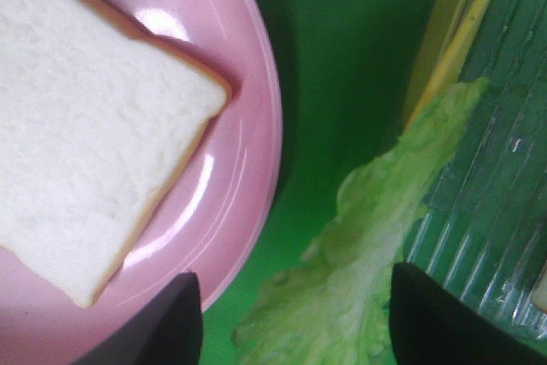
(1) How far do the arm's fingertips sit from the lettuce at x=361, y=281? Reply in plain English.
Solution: The fingertips are 4 cm from the lettuce at x=361, y=281.
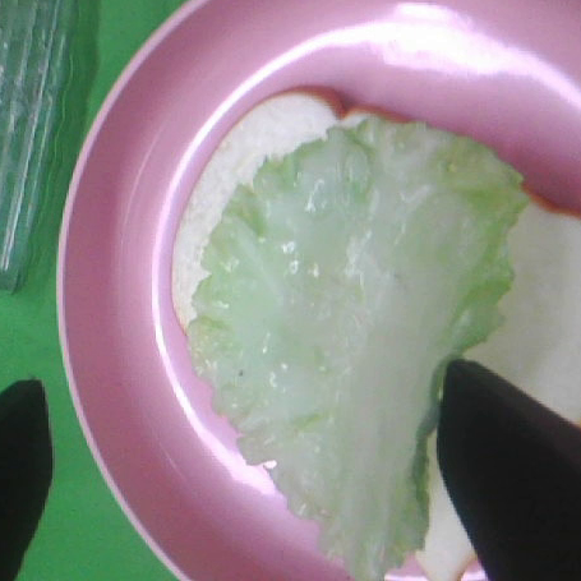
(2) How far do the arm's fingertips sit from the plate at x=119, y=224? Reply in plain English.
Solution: The fingertips are 13 cm from the plate at x=119, y=224.
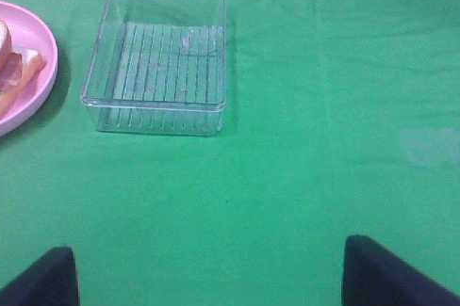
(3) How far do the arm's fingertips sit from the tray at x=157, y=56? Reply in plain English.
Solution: The fingertips are 43 cm from the tray at x=157, y=56.
